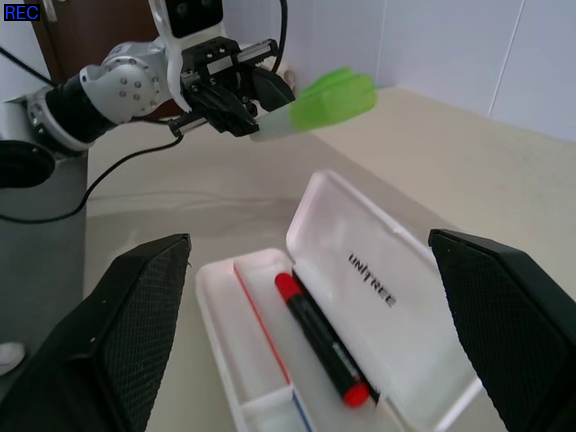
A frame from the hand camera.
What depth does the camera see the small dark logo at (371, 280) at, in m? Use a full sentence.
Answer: The camera sees the small dark logo at (371, 280) at a depth of 0.248 meters.
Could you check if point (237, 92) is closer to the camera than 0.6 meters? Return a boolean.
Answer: True
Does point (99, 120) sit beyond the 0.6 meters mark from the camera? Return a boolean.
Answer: False
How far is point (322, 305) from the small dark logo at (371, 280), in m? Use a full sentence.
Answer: The estimated distance from the small dark logo at (371, 280) to point (322, 305) is 0.050 meters.
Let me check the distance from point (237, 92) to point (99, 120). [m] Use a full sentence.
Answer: The distance from point (237, 92) to point (99, 120) is 0.149 meters.
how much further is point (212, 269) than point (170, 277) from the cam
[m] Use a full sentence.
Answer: The extra depth of point (212, 269) over point (170, 277) is 0.235 meters.
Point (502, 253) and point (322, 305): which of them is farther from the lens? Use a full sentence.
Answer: Between point (502, 253) and point (322, 305), the one lying at greater depth is point (322, 305).
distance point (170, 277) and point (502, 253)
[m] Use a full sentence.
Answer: The vector from point (170, 277) to point (502, 253) has a length of 0.074 meters.
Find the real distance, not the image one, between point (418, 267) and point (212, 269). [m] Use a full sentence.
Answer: Measured point to point, point (418, 267) and point (212, 269) are 0.181 meters apart.
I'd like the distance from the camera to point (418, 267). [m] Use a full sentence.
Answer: Point (418, 267) has a depth from the camera of 0.214 meters.
